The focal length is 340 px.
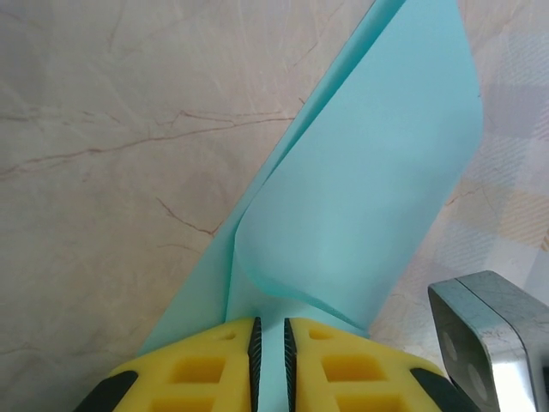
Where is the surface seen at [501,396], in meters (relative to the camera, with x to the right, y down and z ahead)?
(0.062, 0.050, 0.089)

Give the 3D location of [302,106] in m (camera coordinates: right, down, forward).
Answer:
(0.008, -0.025, 0.083)

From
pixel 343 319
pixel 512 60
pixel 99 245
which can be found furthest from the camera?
pixel 512 60

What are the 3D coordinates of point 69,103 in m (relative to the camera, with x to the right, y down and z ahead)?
(-0.030, -0.016, 0.051)

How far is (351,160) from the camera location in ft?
0.33

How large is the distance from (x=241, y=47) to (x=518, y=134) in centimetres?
23.9

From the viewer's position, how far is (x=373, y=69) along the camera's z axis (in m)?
0.10

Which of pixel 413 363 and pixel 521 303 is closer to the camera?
pixel 413 363

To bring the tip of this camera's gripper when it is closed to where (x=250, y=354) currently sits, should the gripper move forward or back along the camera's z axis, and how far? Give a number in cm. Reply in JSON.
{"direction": "back", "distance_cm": 2.2}

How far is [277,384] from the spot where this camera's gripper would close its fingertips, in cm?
3.1

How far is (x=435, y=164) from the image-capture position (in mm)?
142

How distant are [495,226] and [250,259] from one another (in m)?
0.26

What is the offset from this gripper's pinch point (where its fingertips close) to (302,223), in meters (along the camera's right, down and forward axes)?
(0.008, -0.031, 0.002)

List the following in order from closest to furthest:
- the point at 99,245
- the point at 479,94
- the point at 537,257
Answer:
the point at 99,245 < the point at 479,94 < the point at 537,257

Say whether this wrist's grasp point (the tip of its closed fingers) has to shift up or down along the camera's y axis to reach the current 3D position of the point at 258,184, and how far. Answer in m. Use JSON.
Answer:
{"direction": "up", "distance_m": 0.041}

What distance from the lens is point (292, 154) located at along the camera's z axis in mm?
86

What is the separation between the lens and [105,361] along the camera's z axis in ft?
0.22

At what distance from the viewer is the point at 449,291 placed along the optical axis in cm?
11.2

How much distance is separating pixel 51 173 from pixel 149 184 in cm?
1.6

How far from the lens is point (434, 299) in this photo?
0.12 metres

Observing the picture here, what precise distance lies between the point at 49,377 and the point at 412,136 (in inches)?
4.88

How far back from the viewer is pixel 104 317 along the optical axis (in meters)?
0.07

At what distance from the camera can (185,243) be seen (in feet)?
0.24

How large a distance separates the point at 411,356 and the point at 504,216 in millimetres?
266

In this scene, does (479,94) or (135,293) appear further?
(479,94)
